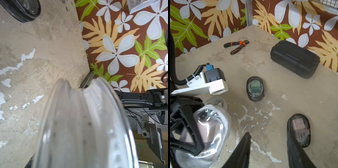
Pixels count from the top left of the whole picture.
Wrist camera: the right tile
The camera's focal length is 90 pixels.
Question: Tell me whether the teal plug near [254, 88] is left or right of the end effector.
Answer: Left

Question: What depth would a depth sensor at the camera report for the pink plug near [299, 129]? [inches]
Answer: ~12.8 in

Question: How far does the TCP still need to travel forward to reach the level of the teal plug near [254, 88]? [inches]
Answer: ~11.3 in

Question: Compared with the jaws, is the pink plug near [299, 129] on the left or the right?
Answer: Right

